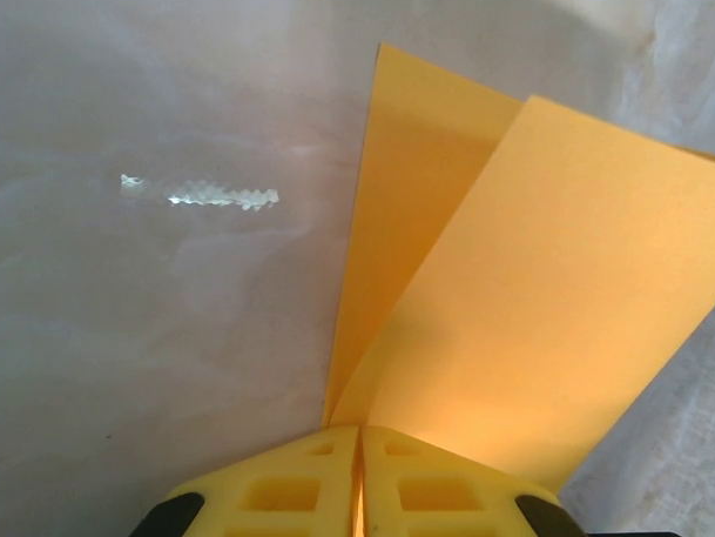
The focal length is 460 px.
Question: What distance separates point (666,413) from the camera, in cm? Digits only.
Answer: 21.1

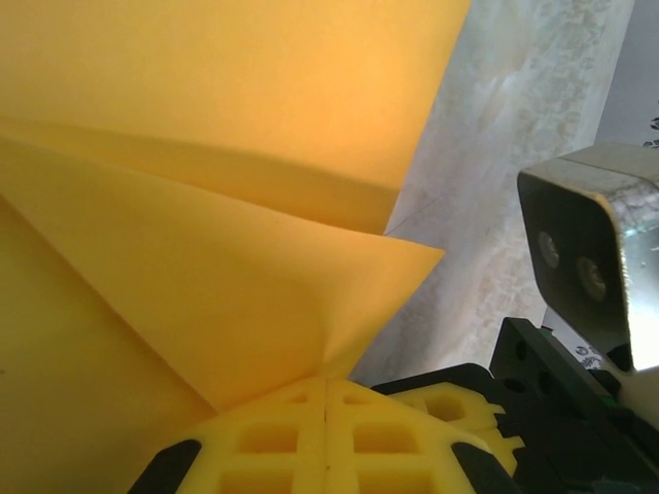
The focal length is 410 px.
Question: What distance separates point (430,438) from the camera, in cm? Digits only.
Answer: 6.4

